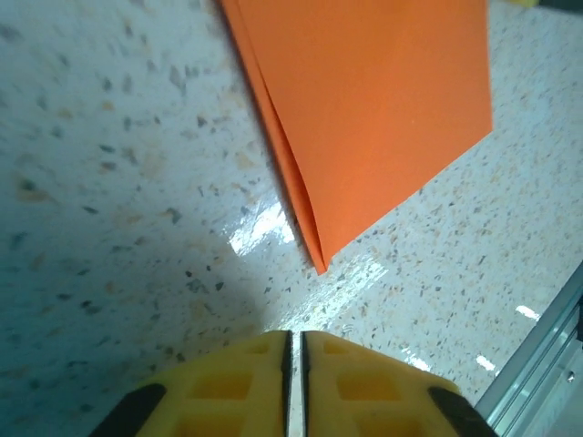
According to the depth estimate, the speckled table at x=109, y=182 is 0.067 metres from the camera.
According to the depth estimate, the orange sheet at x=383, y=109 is 0.103 metres from the camera.
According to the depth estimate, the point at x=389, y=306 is 0.130 metres from the camera.
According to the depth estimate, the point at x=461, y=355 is 0.176 metres from the camera.
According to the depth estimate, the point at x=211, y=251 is 0.083 metres from the camera.
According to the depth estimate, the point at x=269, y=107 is 0.081 metres from the camera.
